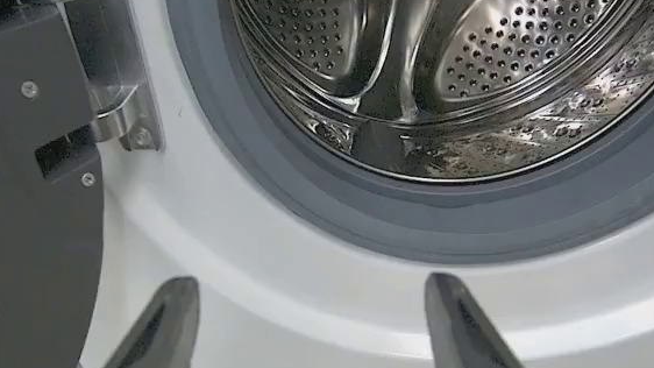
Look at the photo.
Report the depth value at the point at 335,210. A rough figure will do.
15 in or so.
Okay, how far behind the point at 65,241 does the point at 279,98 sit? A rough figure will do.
5 in, approximately.
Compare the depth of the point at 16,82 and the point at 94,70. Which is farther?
The point at 94,70, it's more distant.
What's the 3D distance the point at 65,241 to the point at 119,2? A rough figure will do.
Around 5 in, point to point.
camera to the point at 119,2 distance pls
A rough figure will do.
Roughly 12 in.
